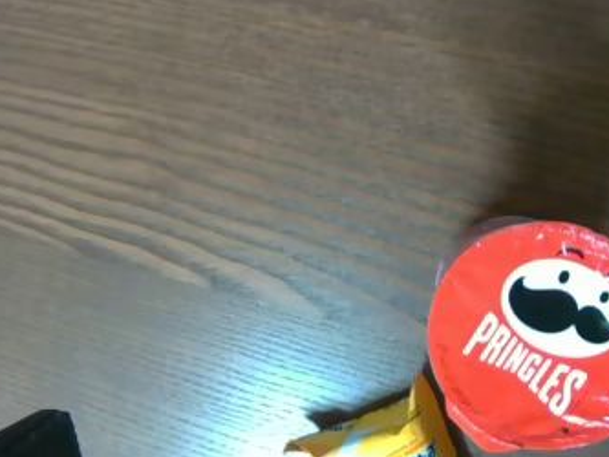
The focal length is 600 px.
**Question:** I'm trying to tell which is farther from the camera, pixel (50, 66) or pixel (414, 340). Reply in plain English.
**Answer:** That would be pixel (50, 66).

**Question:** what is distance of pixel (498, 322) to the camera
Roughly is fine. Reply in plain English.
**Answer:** Approximately 18 cm.

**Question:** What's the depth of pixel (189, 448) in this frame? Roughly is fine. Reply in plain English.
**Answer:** About 31 cm from the camera.

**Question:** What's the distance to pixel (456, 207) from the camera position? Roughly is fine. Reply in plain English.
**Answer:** Somewhere near 27 cm.

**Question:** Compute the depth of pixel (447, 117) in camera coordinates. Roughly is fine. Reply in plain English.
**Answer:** I'd say 27 cm.

